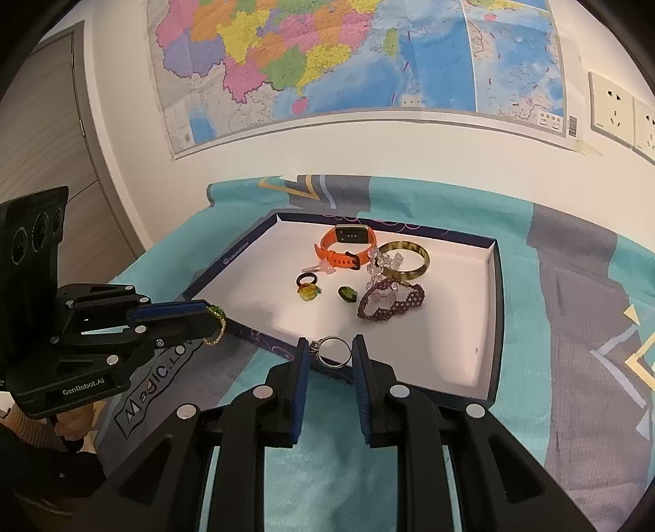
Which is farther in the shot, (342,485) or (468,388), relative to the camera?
(468,388)

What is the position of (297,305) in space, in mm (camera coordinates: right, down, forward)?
(-32, 22, 248)

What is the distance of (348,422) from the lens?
0.506 ft

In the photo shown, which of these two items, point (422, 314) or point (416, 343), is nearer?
point (416, 343)

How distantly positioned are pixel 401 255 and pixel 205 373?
0.24 meters

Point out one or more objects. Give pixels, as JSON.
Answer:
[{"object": "thin silver metal ring", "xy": [336, 351]}]

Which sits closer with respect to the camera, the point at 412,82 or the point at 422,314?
the point at 422,314

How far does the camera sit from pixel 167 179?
2.277ft

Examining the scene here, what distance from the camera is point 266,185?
471mm

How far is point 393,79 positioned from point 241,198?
1.324 feet

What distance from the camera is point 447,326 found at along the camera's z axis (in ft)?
0.65

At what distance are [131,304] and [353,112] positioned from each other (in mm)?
373

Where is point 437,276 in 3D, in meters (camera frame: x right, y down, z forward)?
(0.112, -0.007, 0.243)

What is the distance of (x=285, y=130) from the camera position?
392 millimetres

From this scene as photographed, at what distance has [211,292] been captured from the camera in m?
0.27

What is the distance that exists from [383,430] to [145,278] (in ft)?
1.46

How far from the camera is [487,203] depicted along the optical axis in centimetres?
28.7

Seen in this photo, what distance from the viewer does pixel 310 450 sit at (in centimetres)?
14.2
